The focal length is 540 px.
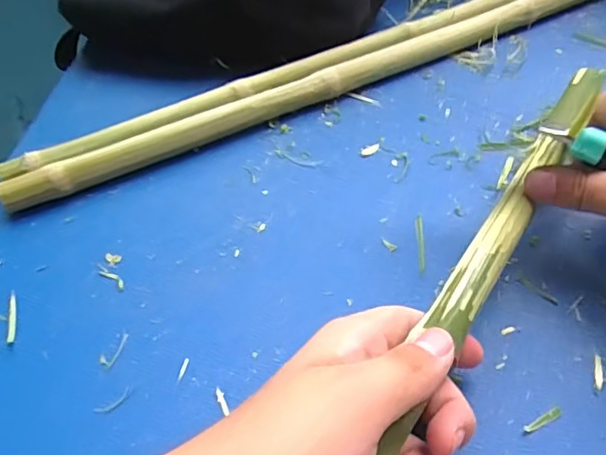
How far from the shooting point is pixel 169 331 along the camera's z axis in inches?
11.67

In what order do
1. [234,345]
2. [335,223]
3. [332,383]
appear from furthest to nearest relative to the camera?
1. [335,223]
2. [234,345]
3. [332,383]

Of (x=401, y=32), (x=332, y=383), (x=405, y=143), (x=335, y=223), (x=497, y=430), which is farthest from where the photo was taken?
(x=401, y=32)

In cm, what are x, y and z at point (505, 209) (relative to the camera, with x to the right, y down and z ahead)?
(10.5, -0.9, 27.7)

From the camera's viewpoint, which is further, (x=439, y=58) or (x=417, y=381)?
(x=439, y=58)

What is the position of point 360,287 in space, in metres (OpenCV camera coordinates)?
(0.032, 0.033, 0.300)

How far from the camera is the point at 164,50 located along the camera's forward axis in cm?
43.3

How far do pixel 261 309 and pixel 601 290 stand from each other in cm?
18.4

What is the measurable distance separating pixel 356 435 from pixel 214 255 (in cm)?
17.6

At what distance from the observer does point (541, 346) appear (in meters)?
0.268

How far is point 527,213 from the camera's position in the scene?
276mm

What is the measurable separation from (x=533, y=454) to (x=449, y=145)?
0.676 ft

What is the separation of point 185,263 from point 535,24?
35.4cm

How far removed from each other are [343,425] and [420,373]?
0.140 ft

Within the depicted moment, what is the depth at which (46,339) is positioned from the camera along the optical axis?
299mm

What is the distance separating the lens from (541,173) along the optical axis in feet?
0.901

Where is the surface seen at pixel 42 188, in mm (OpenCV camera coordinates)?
(-165, -25, 353)

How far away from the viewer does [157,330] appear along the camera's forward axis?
0.297 metres

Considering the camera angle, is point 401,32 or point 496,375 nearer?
point 496,375

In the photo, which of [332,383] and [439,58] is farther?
[439,58]

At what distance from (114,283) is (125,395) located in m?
0.071

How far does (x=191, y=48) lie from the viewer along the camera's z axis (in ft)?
1.424

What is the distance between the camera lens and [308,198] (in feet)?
1.150
